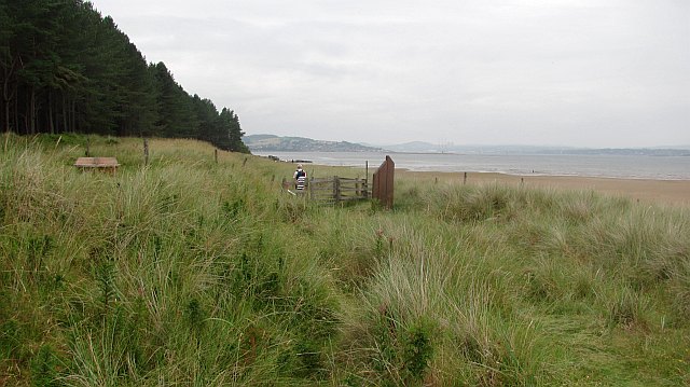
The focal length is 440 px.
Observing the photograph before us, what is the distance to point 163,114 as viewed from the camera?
52562 mm

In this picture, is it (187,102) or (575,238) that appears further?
(187,102)

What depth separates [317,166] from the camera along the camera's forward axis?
47.8 metres

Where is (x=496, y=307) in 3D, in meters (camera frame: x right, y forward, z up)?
(1.32, 3.81, -1.00)

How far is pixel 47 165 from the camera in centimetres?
459

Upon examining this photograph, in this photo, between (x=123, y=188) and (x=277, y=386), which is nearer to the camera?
(x=277, y=386)

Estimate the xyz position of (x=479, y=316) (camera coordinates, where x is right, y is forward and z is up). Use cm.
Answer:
(97, 314, -89)

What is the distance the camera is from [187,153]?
1505 cm

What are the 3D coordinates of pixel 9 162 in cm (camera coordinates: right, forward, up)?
(-318, 414, 30)

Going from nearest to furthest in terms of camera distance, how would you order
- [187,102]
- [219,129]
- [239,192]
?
[239,192] < [187,102] < [219,129]

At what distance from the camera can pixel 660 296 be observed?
4902mm

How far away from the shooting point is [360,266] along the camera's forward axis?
16.2 ft

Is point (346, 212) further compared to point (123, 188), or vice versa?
point (346, 212)

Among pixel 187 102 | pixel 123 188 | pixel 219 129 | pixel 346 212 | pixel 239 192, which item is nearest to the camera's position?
pixel 123 188

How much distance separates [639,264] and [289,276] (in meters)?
4.92

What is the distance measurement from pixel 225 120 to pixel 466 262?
79.5 m

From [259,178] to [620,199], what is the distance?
9731 millimetres

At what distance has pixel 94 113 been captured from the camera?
34562 mm

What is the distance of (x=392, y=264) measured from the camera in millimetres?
3971

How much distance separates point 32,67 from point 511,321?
28596 millimetres

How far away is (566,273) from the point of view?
17.3ft

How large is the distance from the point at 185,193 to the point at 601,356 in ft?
14.0

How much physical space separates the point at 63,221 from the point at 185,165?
4.06 meters
